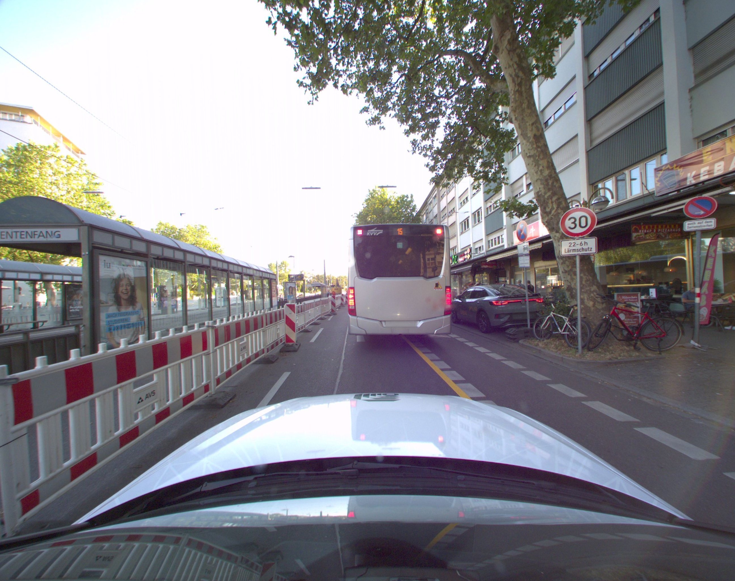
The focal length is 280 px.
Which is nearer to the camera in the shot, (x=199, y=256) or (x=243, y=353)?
(x=243, y=353)

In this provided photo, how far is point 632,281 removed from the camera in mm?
14448

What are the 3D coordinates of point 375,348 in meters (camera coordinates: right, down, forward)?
(0.07, 1.39, 6.47)

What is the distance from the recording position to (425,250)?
6612 mm

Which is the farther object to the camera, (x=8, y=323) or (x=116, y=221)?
(x=8, y=323)

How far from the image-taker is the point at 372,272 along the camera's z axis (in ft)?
21.7

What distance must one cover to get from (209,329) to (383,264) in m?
3.92

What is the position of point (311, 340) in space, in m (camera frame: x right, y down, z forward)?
(-1.88, 1.54, 8.39)

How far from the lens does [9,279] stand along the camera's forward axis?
10.7 meters

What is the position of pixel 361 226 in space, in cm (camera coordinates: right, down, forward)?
(-26, -149, 666)

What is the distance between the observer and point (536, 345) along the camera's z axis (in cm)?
665

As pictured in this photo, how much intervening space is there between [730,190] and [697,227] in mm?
3113

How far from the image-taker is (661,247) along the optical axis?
12683mm

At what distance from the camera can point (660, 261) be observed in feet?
51.1

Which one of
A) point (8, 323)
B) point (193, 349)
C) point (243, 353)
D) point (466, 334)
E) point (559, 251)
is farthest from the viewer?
point (8, 323)

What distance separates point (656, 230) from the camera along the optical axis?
863 centimetres

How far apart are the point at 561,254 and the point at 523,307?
3.19 meters

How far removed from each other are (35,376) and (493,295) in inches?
395

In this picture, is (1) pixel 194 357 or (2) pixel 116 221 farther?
(2) pixel 116 221

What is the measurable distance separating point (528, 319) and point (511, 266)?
13155 mm

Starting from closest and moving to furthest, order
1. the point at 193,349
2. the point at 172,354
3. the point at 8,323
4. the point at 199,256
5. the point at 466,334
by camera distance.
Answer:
1. the point at 172,354
2. the point at 193,349
3. the point at 199,256
4. the point at 466,334
5. the point at 8,323

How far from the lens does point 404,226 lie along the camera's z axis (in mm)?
6677

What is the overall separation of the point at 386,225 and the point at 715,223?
976 cm
